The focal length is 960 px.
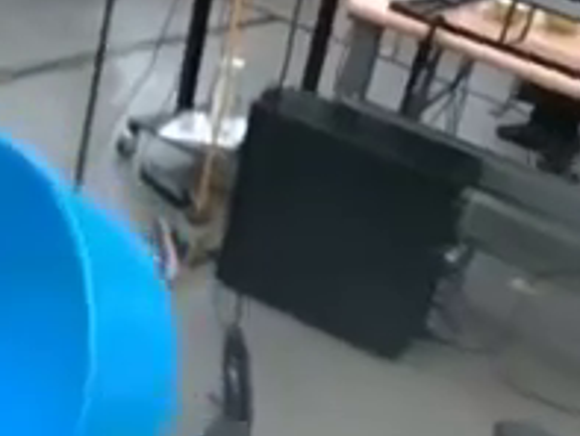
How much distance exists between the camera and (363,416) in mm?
2360

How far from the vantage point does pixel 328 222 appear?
253.4 centimetres

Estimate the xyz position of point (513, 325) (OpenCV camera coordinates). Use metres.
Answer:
(0.664, 0.323, 2.825)

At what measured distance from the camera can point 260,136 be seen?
2.508m

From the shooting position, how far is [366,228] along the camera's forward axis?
8.219 feet

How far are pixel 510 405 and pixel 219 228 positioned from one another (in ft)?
3.294

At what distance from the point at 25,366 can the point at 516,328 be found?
2.676 metres

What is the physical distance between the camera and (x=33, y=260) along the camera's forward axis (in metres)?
0.269

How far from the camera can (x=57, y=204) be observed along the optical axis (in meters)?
0.240

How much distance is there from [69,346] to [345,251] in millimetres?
2293

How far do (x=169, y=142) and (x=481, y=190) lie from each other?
3.701 ft

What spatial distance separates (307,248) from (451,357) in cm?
53.6

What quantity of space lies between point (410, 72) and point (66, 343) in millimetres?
2684

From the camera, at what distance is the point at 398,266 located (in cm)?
252.5

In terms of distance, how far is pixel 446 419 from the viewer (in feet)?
7.956

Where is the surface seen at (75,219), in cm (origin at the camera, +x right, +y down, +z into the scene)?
(-4.9, 0.1, 21.7)

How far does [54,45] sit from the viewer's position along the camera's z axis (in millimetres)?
4127

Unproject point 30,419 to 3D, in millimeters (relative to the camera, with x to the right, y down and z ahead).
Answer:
(-74, 58, 268)
